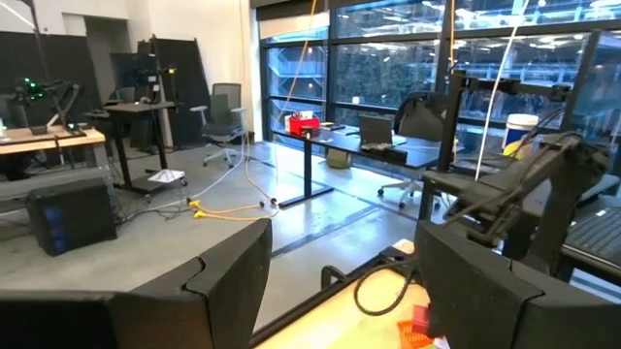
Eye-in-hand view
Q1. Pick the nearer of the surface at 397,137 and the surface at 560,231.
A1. the surface at 560,231

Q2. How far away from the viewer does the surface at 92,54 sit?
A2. about 397 cm

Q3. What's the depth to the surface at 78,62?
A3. about 345 cm

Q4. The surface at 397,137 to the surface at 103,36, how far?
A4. about 400 cm

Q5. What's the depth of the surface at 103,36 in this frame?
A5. about 405 cm

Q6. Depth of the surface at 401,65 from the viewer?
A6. about 384 cm

